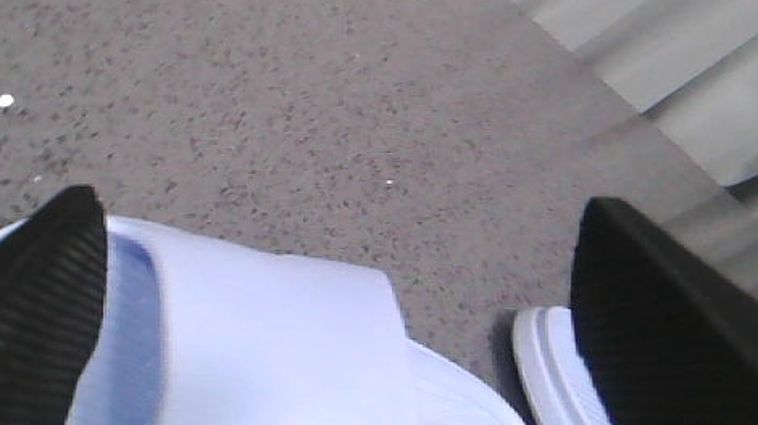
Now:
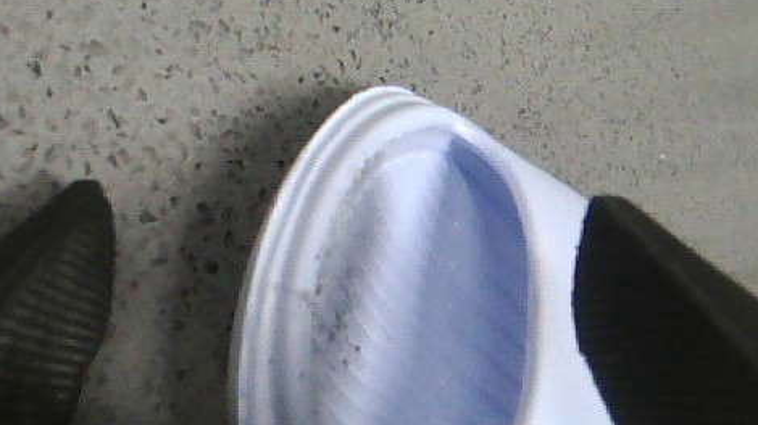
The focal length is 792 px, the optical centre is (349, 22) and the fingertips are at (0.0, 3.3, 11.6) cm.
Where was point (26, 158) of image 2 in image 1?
out of view
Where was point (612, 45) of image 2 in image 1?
[316, 108]
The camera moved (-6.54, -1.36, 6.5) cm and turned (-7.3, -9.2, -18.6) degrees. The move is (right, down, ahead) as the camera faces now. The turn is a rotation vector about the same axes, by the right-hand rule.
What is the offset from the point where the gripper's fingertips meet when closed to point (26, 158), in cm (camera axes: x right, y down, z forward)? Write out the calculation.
Match in image 1: out of view, so can't triangulate
Depth by eye ≈ 12.5 cm
Right of the camera = (x - centre x) * depth / focal length = (26 - 349) * 12.5 / 792 = -5.1 cm
Down from the camera = (y - centre y) * depth / focal length = (158 - 22) * 12.5 / 792 = 2.1 cm
From the fingertips = (right, down, depth) - fingertips = (-5.1, 2.1, 12.5) - (0.0, 3.3, 11.6) = (-5.1, -1.2, 0.9) cm
Between the fingers? no
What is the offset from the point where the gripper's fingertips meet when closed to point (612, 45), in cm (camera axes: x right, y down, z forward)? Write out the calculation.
Match in image 1: (316, 108)
Lens distortion: small
Without the rotation = (316, 108) rotated by (7.3, 9.2, 18.6) degrees = (432, 14)
Disparity in x = 432 - 612 = -180 px
Pixels from centre = 432 - 349 = 83 px
Depth = (focal length * move right - pixels from centre * move ahead) / disparity = (792 * (-6.54) - 83 * 6.5) / (-180) = (-5179.68 - 539.5) / (-180) = -5719.18 / (-180) = 31.8 cm
Right of the camera = (x - centre x) * depth / focal length = (612 - 349) * 31.8 / 792 = 10.6 cm
Down from the camera = (y - centre y) * depth / focal length = (45 - 22) * 31.8 / 792 = 0.9 cm
From the fingertips = (right, down, depth) - fingertips = (10.6, 0.9, 31.8) - (0.0, 3.3, 11.6) = (10.6, -2.4, 20.2) cm
Between the fingers? no
